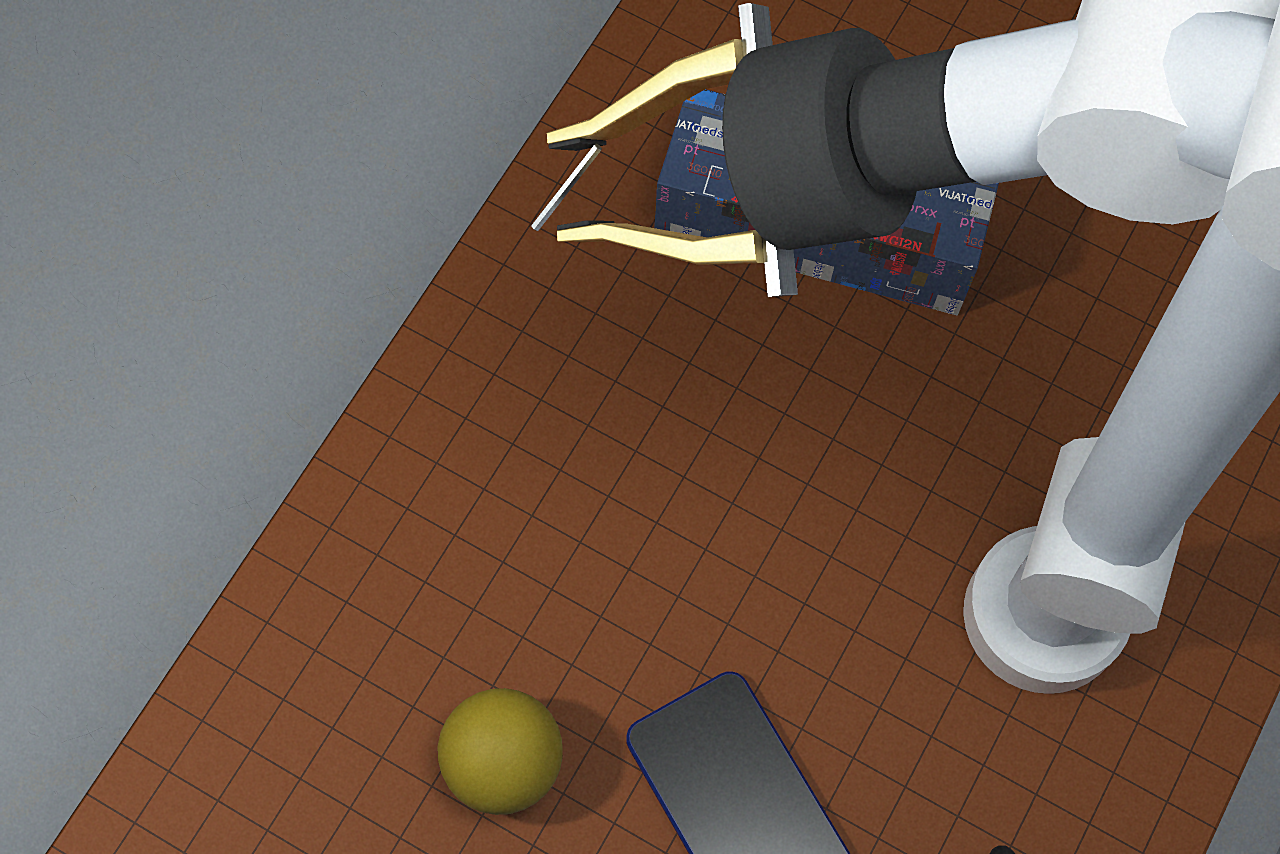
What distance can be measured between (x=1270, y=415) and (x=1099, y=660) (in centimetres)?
20.4

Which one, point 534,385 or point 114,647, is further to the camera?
point 114,647

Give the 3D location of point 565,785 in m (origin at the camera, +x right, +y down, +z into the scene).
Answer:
(-0.041, 0.197, 1.047)

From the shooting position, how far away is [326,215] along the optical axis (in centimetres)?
184.6

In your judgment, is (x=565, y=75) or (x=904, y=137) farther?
(x=565, y=75)

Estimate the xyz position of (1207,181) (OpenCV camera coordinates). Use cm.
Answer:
(19.0, -8.2, 63.9)

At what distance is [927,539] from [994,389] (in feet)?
0.34

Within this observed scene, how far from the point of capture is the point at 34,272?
1.82 meters

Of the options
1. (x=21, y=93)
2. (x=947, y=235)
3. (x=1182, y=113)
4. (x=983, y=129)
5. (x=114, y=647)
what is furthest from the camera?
(x=21, y=93)

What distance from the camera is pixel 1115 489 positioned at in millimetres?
834

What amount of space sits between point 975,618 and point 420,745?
31.4 cm

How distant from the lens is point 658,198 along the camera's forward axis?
3.681 ft

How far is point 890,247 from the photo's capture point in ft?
3.60

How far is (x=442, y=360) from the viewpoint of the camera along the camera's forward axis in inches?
44.68

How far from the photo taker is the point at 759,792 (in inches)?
40.91

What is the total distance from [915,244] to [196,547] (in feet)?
2.85

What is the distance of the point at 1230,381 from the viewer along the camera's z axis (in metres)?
0.70
